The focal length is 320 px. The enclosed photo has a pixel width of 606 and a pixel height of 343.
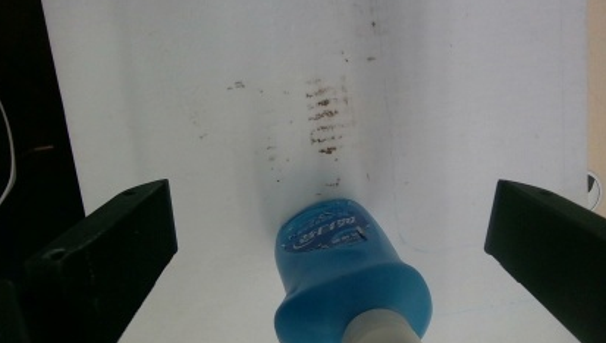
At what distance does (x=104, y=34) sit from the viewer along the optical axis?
28.1cm

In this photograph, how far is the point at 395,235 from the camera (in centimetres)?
32.0

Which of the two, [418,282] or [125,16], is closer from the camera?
[418,282]

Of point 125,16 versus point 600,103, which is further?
point 600,103

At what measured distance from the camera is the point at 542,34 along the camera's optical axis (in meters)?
0.306

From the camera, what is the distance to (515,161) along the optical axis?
1.046ft

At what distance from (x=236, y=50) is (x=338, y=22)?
0.096 meters

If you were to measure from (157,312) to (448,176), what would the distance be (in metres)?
0.320

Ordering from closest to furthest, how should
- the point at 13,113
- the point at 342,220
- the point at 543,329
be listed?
the point at 342,220, the point at 543,329, the point at 13,113

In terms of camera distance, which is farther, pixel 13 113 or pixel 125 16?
pixel 13 113

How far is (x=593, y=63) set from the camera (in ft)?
1.026

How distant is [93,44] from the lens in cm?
28.2

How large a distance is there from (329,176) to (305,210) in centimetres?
4.0

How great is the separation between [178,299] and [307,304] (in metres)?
0.210

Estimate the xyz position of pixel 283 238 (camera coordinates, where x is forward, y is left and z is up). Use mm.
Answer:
(270, 16, -57)

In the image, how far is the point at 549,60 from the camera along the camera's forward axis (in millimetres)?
309

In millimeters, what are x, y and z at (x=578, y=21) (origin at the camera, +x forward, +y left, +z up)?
(306, -264, 144)

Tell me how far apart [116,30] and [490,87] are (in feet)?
1.156

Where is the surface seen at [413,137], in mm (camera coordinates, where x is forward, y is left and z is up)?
(310, -106, 33)

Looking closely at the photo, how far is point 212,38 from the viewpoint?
287 mm

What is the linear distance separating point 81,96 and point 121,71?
43 mm

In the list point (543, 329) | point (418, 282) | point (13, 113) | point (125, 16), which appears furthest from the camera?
point (13, 113)

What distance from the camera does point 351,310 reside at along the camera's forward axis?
5.78 inches
